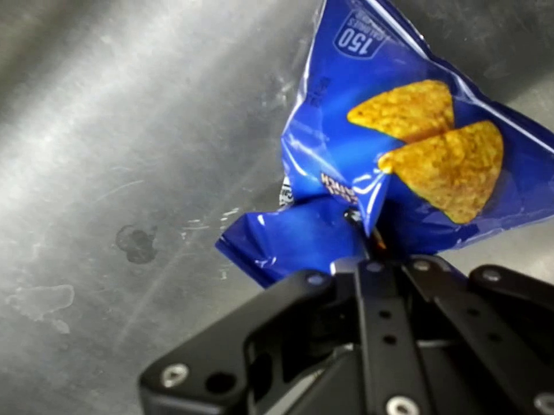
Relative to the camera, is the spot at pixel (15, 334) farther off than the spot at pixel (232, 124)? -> yes
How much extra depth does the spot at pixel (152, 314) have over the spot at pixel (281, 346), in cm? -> 14.1 centimetres
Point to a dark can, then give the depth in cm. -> no dark can in this image
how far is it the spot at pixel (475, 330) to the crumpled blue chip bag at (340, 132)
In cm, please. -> 7.6 centimetres
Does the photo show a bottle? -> no
